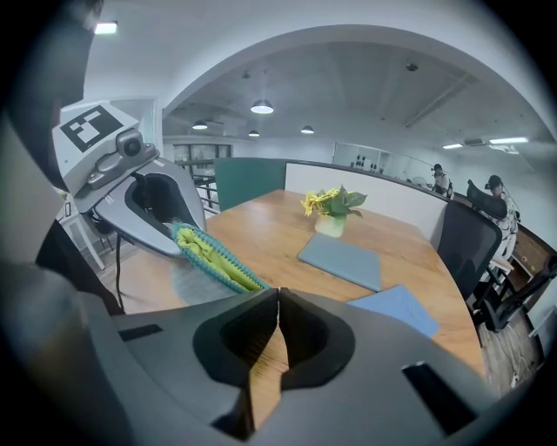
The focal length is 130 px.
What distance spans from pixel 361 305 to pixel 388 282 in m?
0.127

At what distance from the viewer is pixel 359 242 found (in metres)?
0.422

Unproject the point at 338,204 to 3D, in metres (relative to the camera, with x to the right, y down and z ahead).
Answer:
(0.173, -0.059, 0.360)

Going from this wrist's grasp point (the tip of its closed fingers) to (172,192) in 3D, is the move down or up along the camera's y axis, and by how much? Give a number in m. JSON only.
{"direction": "up", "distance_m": 0.087}

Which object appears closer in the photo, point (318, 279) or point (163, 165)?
point (163, 165)

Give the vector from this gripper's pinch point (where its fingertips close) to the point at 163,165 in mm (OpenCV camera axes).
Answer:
(-120, -118, 2)

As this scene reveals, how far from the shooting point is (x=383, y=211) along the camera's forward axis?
68.0 cm

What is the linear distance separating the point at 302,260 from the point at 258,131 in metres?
5.506

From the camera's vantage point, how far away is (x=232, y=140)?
4626 millimetres

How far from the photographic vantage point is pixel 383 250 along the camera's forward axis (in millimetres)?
386

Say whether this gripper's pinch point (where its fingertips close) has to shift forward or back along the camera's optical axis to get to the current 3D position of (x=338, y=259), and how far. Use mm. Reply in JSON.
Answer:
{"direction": "forward", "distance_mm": 233}

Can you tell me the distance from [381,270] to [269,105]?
3417 millimetres

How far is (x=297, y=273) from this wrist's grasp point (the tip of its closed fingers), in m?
0.210

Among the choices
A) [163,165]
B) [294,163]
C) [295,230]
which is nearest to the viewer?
[163,165]

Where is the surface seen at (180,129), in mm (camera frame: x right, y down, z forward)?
(-3102, -2996, 3002)

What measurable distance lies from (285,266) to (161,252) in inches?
10.82

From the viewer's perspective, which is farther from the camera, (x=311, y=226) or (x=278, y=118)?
(x=278, y=118)

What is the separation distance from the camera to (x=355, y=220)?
577mm

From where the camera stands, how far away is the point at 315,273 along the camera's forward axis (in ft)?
0.991

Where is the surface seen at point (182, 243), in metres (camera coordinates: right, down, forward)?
(-0.072, 0.014, 0.085)

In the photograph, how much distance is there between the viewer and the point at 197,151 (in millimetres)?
3803

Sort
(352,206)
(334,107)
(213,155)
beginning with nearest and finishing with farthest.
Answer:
(352,206)
(334,107)
(213,155)

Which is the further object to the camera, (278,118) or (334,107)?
(278,118)

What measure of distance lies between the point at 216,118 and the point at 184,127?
3.686 ft

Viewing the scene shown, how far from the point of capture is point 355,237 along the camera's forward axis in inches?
17.77

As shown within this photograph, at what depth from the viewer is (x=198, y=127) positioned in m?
3.323

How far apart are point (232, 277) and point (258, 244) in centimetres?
30.0
